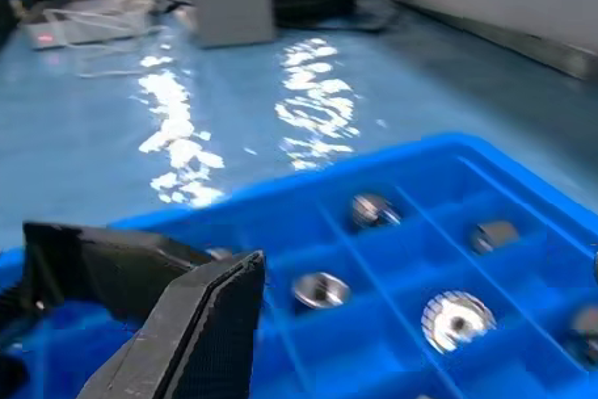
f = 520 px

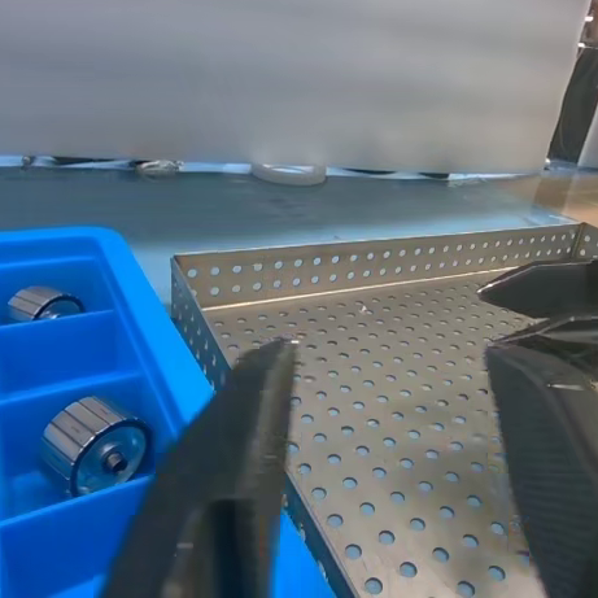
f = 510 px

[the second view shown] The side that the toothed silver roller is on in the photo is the left.
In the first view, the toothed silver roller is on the right.
